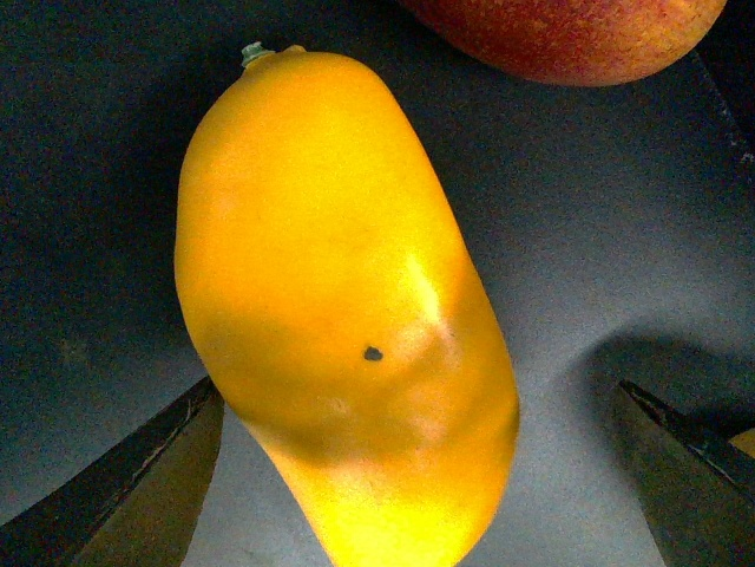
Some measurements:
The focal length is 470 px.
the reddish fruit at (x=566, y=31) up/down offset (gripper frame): 6.8 cm up.
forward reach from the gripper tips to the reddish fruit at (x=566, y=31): 2.5 cm.
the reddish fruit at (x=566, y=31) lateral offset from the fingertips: 2.8 cm to the right.
